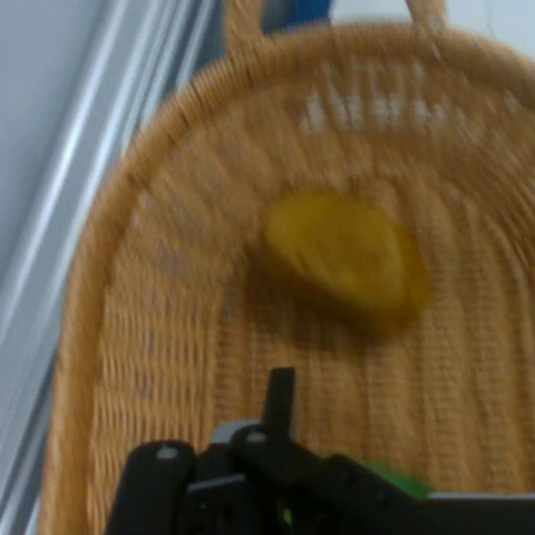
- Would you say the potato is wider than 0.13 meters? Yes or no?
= no
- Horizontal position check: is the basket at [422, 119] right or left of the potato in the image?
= right
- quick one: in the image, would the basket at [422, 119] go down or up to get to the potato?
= down
